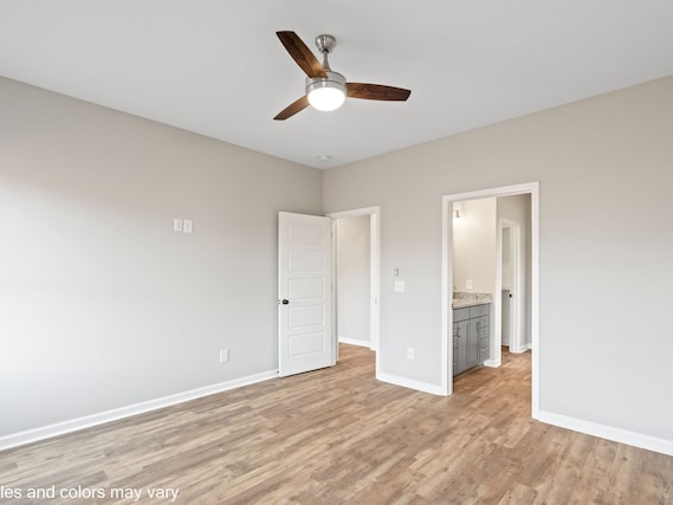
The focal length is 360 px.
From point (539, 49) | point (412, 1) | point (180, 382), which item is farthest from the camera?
point (180, 382)

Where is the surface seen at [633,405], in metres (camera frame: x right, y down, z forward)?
(2.28, 1.17, 2.67)

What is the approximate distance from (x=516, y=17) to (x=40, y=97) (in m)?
3.52

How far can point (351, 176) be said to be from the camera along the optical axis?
190 inches

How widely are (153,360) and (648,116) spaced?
4717mm

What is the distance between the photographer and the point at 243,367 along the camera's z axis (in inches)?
166

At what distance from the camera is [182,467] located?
251 cm

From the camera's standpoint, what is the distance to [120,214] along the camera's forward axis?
3360 mm

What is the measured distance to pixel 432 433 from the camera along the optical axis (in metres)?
2.94

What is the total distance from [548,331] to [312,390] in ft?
8.06

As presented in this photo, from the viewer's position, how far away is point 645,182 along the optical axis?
2660 mm

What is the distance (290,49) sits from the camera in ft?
6.04

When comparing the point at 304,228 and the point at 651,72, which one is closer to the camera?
the point at 651,72

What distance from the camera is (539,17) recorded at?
201 cm

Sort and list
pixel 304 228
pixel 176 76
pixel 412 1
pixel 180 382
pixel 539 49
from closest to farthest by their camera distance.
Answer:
pixel 412 1
pixel 539 49
pixel 176 76
pixel 180 382
pixel 304 228

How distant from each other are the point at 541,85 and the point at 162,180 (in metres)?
3.49

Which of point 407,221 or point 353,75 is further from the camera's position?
point 407,221

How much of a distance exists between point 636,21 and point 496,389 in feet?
11.3

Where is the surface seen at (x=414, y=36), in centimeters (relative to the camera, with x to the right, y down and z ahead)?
(49, -134, 221)

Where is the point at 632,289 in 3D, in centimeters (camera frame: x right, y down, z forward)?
(230, 28, 270)

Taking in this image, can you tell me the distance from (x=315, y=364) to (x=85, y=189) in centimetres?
319

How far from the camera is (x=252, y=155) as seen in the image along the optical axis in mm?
4391

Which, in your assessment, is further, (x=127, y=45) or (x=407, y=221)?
(x=407, y=221)
